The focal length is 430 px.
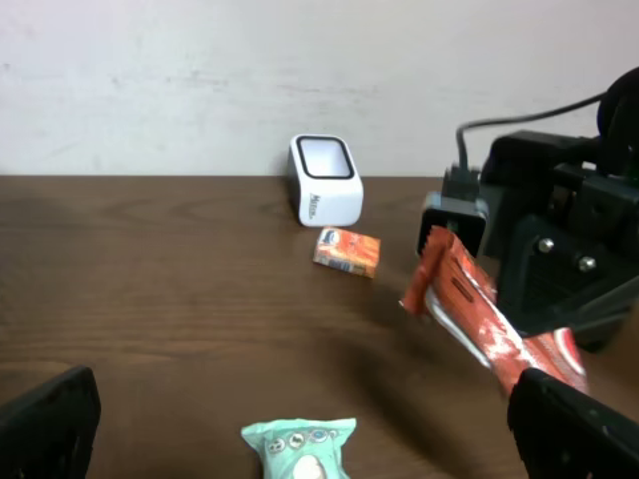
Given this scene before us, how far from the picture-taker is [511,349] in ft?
0.658

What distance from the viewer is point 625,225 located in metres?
0.221

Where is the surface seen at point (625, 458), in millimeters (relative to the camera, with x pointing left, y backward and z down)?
(-45, -65, 32)

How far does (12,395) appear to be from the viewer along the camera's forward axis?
12.54 inches

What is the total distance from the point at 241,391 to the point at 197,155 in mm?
393

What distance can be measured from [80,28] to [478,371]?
0.594 m

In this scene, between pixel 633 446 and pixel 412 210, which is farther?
pixel 412 210

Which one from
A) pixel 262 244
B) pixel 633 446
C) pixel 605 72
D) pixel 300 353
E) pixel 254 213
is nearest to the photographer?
pixel 633 446

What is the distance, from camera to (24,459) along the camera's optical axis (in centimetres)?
7.3

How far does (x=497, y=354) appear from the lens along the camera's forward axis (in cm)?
20.2

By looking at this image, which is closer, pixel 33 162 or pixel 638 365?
pixel 638 365

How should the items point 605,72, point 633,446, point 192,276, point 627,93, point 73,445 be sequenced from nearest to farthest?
point 633,446
point 73,445
point 627,93
point 192,276
point 605,72

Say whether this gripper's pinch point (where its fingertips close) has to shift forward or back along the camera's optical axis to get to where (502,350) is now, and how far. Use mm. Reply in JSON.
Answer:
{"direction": "forward", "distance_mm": 106}

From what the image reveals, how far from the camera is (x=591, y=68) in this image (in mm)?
751

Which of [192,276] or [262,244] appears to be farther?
[262,244]

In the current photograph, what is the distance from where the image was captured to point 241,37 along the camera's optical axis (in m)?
0.567

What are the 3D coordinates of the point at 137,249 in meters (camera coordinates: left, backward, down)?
(0.209, -0.486, 0.011)

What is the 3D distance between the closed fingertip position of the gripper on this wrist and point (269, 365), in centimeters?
30.6

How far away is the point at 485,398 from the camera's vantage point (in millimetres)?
400

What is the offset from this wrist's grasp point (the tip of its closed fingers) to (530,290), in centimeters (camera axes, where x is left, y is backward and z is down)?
(-11.8, -14.2, -0.6)

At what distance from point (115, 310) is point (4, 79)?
0.346 m

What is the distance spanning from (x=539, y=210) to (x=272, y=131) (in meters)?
0.461

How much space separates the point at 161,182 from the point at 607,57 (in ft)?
2.506

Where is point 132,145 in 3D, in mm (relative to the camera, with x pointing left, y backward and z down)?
(267, -603, -134)

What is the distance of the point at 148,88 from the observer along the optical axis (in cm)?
56.7

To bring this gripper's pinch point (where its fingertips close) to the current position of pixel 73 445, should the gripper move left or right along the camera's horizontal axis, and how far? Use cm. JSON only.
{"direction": "left", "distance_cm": 4.7}

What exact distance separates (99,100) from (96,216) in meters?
0.159
